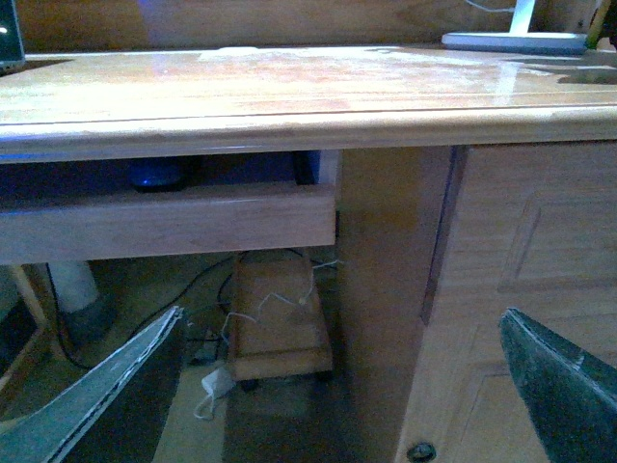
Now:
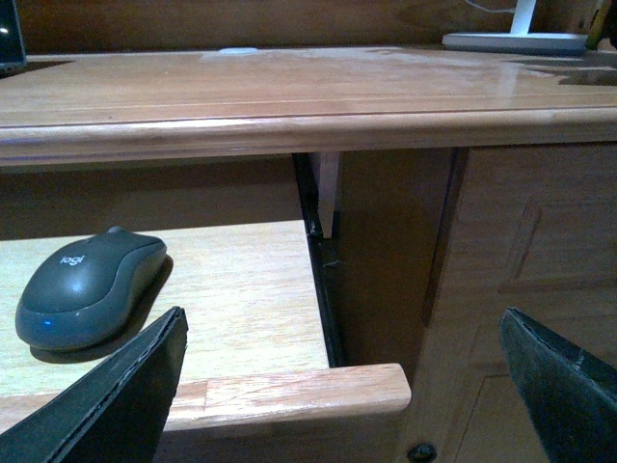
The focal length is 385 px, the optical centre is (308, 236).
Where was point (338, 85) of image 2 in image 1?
[338, 83]
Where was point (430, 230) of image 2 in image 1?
[429, 228]
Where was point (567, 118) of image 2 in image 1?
[566, 116]
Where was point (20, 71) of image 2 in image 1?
[19, 70]
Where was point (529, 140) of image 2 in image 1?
[529, 138]
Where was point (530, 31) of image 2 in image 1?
[530, 30]
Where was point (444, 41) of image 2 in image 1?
[444, 41]
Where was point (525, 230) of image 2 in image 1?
[525, 228]
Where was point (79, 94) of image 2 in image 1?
[78, 92]
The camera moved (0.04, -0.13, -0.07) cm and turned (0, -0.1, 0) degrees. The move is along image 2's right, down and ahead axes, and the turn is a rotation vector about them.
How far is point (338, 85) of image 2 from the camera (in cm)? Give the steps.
Same point in image 1: (338, 83)
Lens distortion: small
With the camera's turn undone = (338, 83) rotated by (0, 0.1, 0) degrees = (339, 83)
Parallax in y = 83 - 85 = -2 px, too small to triangulate
Depth ≈ 34.9 cm
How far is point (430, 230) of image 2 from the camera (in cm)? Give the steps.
Same point in image 1: (429, 228)
Lens distortion: small
With the camera's turn undone = (429, 228) rotated by (0, 0.1, 0) degrees = (430, 228)
Parallax in y = 228 - 230 = -2 px, too small to triangulate
Depth ≈ 36.3 cm
